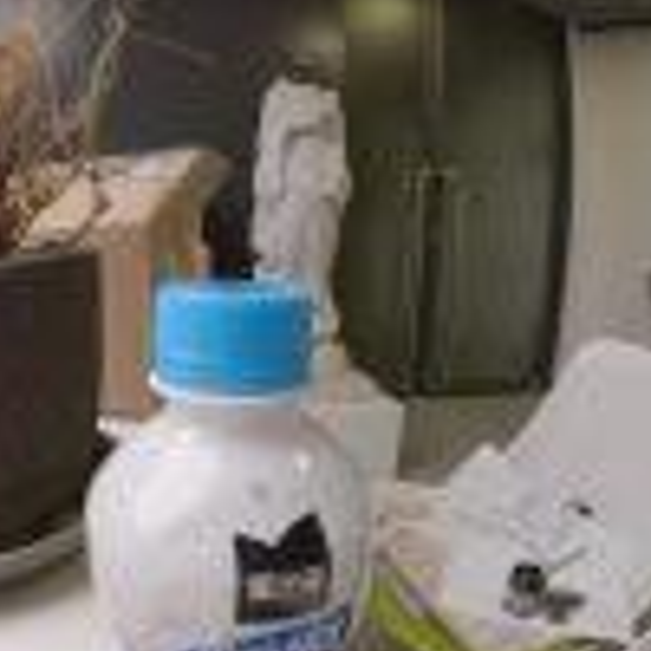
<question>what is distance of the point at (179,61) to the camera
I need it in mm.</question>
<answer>2384</answer>
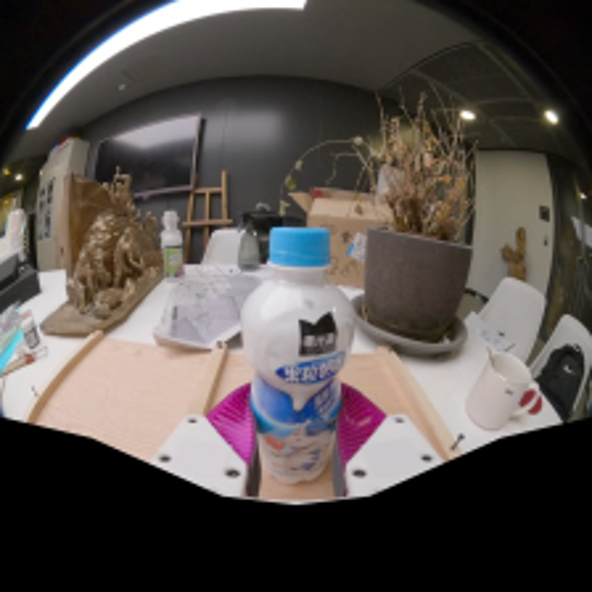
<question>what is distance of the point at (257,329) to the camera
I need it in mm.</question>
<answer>96</answer>
